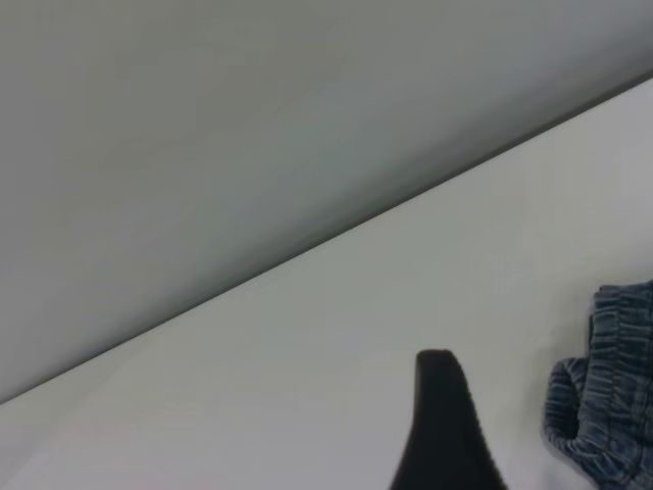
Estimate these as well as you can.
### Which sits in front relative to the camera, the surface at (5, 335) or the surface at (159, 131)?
The surface at (159, 131).

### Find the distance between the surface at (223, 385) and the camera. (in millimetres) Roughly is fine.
536 millimetres.

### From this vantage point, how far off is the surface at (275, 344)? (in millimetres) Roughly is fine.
536 millimetres.

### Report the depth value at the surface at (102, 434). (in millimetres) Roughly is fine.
561 millimetres.

